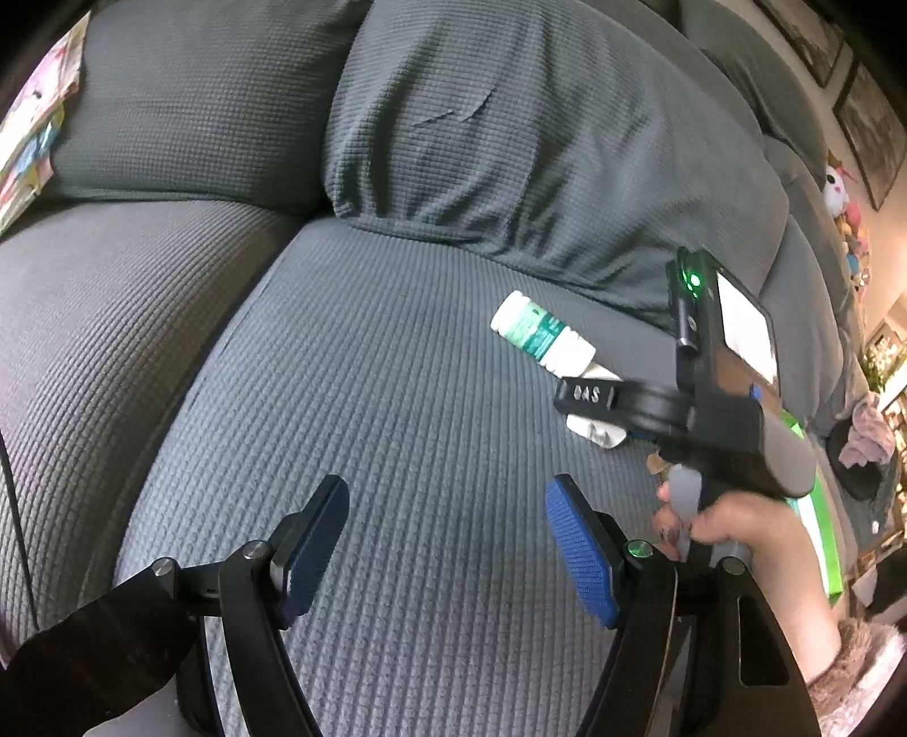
> With 12 o'clock as straight ahead, which is closer to the direction of the grey back cushion at pixel column 241, row 128 for a viewer in front of the camera looking back at it: 3 o'clock or 9 o'clock?
3 o'clock
> With columns numbered from the left edge, is the column shift that would bring the grey back cushion at pixel column 241, row 128 to the centre negative or positive?
positive
